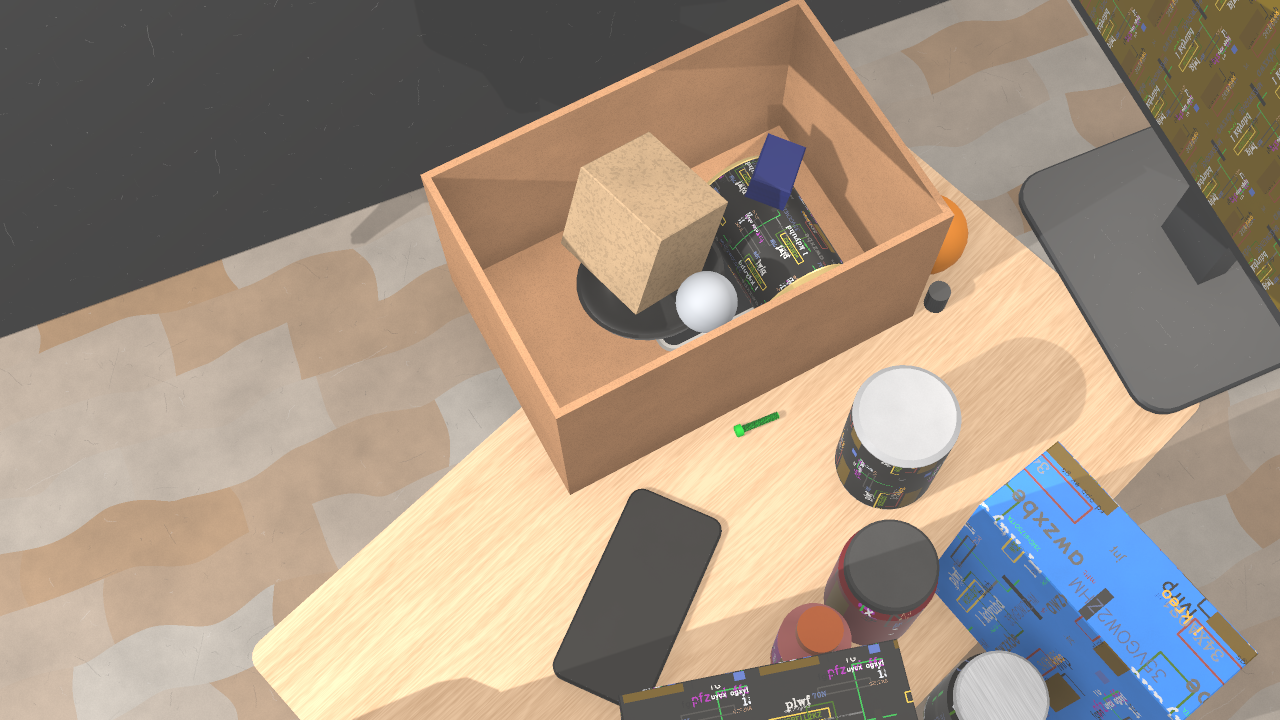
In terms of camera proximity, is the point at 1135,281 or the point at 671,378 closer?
the point at 671,378

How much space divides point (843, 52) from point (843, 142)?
0.564 feet

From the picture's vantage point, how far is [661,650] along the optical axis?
104.3 centimetres

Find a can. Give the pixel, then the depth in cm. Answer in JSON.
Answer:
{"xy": [897, 436], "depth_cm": 99.3}

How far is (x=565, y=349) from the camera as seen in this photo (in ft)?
3.720

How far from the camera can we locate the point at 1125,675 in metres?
0.859

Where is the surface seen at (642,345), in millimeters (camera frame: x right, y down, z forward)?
(2, -11, 1134)

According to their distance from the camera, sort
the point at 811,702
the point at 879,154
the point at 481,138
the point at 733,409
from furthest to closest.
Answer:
1. the point at 481,138
2. the point at 733,409
3. the point at 879,154
4. the point at 811,702

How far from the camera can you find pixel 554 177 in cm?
108.8

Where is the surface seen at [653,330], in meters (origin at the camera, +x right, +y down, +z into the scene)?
(0.010, -0.021, 1.068)

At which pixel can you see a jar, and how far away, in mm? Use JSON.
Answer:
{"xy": [883, 580], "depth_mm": 952}

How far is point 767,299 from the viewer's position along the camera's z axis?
107.6cm

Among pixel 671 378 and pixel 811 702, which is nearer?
pixel 811 702

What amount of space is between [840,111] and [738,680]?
1.463 feet

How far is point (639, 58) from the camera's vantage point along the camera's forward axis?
1454 mm

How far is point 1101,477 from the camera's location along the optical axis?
1096 mm

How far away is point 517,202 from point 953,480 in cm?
38.3

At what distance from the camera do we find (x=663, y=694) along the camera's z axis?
2.686 feet

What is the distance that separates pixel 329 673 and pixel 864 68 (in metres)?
0.644
